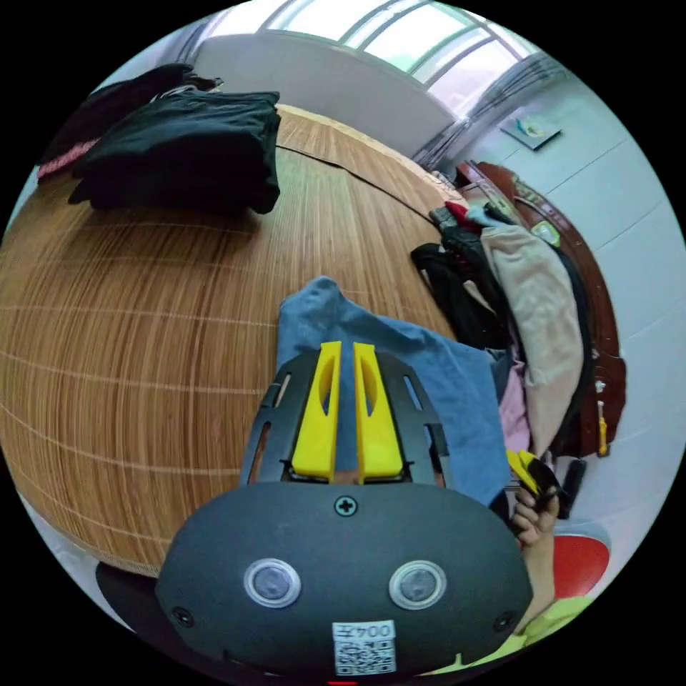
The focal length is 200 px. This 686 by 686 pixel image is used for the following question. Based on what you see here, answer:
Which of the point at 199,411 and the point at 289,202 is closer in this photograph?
the point at 199,411

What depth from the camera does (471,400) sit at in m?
0.34

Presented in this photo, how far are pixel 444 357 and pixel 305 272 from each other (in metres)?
0.27

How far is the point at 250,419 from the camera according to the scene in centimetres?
18.7

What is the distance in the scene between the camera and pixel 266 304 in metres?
0.24

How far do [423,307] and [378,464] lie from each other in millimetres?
416

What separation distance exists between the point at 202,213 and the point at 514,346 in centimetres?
85.4

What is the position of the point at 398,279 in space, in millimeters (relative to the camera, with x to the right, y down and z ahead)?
(115, -153, 413)

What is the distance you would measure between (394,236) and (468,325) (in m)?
0.31

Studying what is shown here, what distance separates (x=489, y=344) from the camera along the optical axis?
51.7cm

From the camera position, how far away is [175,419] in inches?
5.83

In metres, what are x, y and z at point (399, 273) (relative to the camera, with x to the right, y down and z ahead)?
(0.120, -0.170, 0.422)

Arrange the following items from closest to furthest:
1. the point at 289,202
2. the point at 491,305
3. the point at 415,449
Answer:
the point at 415,449 → the point at 289,202 → the point at 491,305

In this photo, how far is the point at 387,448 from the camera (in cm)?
6.8

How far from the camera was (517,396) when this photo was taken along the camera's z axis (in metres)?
0.44

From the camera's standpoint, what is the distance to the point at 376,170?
671 millimetres

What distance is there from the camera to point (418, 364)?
300mm

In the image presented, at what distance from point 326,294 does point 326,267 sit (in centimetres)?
11.1

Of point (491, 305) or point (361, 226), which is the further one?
point (491, 305)

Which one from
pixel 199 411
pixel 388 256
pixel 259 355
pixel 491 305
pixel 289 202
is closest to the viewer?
pixel 199 411

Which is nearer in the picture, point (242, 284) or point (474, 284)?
point (242, 284)

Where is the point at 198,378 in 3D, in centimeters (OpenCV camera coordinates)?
(-15.1, 2.9, 17.4)
